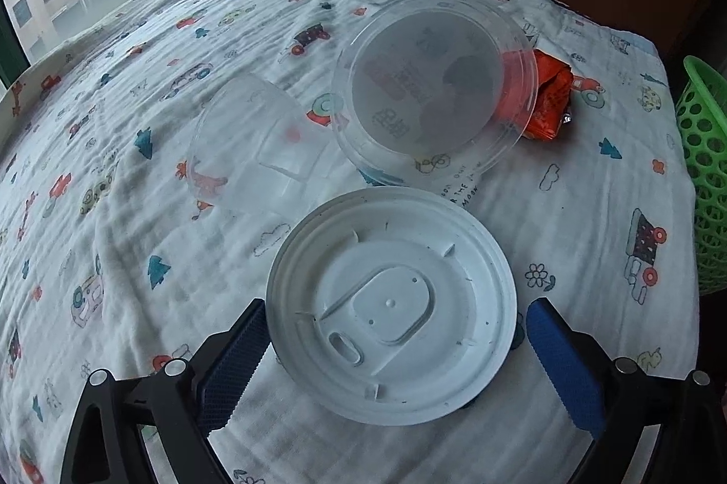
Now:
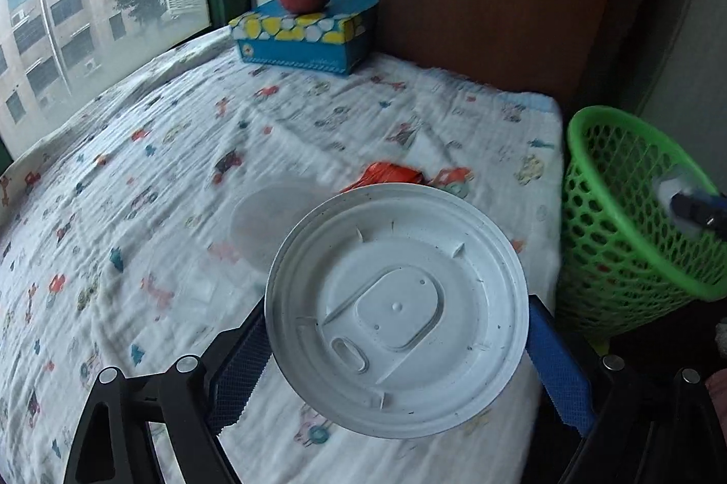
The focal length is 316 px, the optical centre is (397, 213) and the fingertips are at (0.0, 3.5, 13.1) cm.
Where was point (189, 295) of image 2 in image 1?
[253, 180]
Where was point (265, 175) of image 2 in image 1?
[363, 49]
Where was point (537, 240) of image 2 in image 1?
[675, 165]
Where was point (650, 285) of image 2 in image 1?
out of view
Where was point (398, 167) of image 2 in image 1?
[546, 53]
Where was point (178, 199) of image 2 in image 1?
[240, 72]
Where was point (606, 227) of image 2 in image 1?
[726, 168]
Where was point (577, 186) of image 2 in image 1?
[694, 124]
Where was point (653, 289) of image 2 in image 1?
out of view
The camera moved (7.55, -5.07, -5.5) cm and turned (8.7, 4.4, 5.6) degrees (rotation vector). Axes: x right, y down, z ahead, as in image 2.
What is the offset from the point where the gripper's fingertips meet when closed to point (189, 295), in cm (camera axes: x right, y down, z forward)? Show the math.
In image 1: (253, 180)
Lens distortion: too large to triangulate
Depth by eye ~ 20.5 cm
Right of the camera ~ -16.6 cm
Down from the camera ~ 6.5 cm
Offset = (right, down, depth) - fingertips = (-16.6, 6.5, 20.5) - (0.0, 3.5, 13.1) = (-16.6, 3.0, 7.4) cm
Between the fingers? no
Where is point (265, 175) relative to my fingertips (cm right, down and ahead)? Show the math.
In image 1: (363, 49)
Lens distortion: too large to triangulate
Depth by eye ~ 28.7 cm
Right of the camera ~ -12.9 cm
Down from the camera ~ -3.6 cm
Offset = (right, down, depth) - fingertips = (-12.9, -3.6, 28.7) - (0.0, 3.5, 13.1) = (-12.9, -7.1, 15.6) cm
Between the fingers? no
